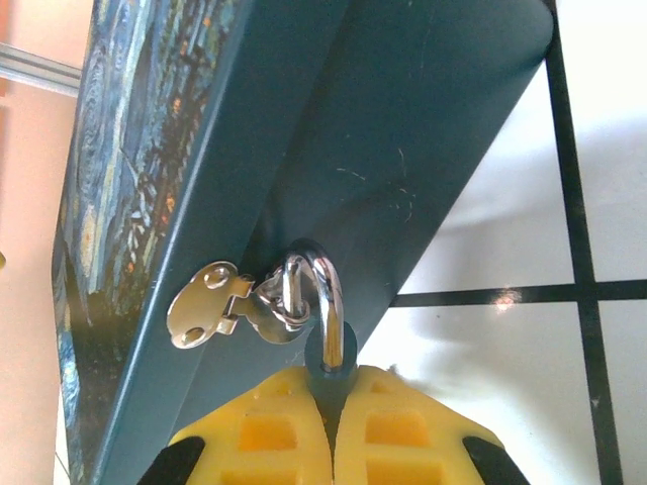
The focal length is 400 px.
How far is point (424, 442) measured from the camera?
2.58 inches

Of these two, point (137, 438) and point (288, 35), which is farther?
point (137, 438)

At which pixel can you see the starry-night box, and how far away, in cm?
[404,131], 8.7 cm

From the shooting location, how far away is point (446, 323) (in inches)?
4.37

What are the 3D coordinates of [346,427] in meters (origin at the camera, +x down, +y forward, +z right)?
(0.030, 0.066, 0.004)

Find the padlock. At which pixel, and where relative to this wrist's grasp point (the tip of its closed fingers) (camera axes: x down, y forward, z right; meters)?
(334, 349), offset (-0.015, -0.016, 0.000)

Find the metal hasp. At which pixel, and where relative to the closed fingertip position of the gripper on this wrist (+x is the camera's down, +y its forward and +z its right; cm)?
(207,303), offset (-2.3, -1.3, -2.5)

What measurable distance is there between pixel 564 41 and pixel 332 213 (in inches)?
2.68

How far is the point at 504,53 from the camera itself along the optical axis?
0.291 ft

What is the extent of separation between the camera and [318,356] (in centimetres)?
8.1

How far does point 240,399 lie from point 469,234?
0.072 m

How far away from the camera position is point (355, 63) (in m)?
0.070

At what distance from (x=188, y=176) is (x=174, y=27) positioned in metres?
0.036

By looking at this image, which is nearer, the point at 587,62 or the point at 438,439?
the point at 438,439

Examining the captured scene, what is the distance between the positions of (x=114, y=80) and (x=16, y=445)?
722mm

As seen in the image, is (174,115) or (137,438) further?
(137,438)

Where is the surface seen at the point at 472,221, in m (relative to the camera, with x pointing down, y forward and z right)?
(-0.007, 0.107, 0.040)

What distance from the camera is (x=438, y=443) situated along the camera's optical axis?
61mm

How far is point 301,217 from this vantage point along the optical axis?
0.279 feet

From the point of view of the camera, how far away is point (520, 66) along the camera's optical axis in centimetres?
9.3
